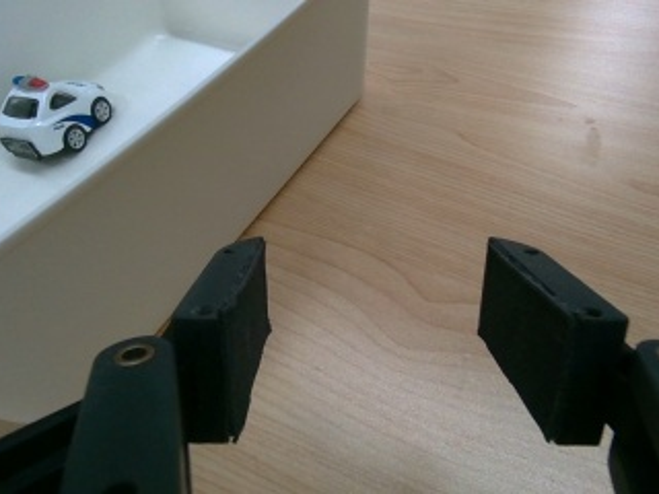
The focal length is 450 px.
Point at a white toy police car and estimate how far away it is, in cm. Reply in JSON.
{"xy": [54, 112], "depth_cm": 25.2}
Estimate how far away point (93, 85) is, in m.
0.27
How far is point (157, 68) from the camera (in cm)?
31.6
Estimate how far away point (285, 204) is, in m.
0.23
